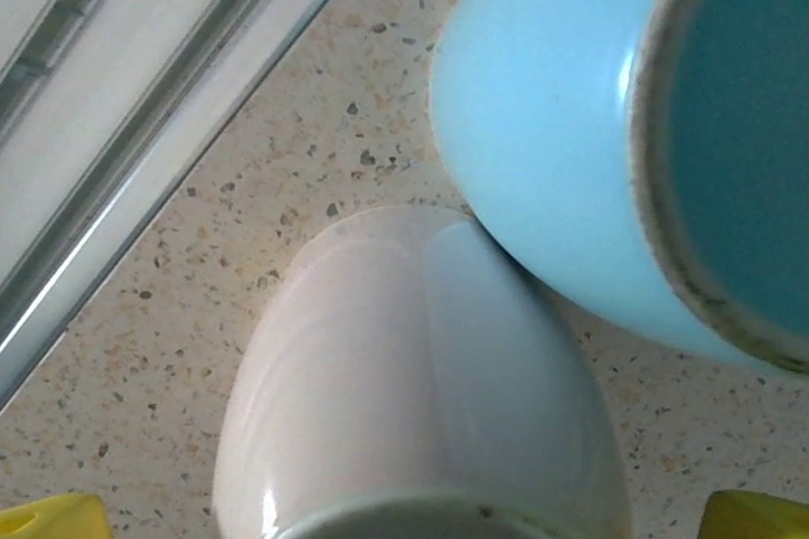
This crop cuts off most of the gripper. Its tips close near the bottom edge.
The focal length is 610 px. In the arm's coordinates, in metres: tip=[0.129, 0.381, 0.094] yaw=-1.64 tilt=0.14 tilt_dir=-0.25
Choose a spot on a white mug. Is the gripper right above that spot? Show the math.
White mug: at (420, 507)
Where the gripper would land: (402, 522)
Offset right in the picture ≈ 0.002 m
Offset up in the picture ≈ 0.017 m
Picture right, in the arm's axes = (cos(yaw), sin(yaw)) = (cos(-1.64), sin(-1.64)) = (-0.069, -0.998)
Picture up, in the arm's axes = (-sin(yaw), cos(yaw)) = (0.998, -0.069)
Move = offset right * picture right + offset up * picture up = 0.002 * (-0.069, -0.998) + 0.017 * (0.998, -0.069) = (0.017, -0.003) m
Target = tip + move = (0.129, 0.381) + (0.017, -0.003) = (0.146, 0.378) m
Distance to move = sqrt(0.017^2 + (-0.003)^2) = 0.017 m
Lined up (within 0.02 m)? 0.017 < 0.02, so yes
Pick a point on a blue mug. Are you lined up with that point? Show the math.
Blue mug: at (659, 97)
Where the gripper would land: (402, 522)
Offset right in the picture ≈ 0.024 m
Offset up in the picture ≈ 0.062 m
Picture right, in the arm's axes = (cos(yaw), sin(yaw)) = (cos(-1.64), sin(-1.64)) = (-0.069, -0.998)
Picture up, in the arm's axes = (-sin(yaw), cos(yaw)) = (0.998, -0.069)
Move = offset right * picture right + offset up * picture up = 0.024 * (-0.069, -0.998) + 0.062 * (0.998, -0.069) = (0.060, -0.028) m
Target = tip + move = (0.129, 0.381) + (0.060, -0.028) = (0.189, 0.353) m
Distance to move = sqrt(0.060^2 + (-0.028)^2) = 0.066 m
Lined up (within 0.02 m)? 0.066 >= 0.02, so no
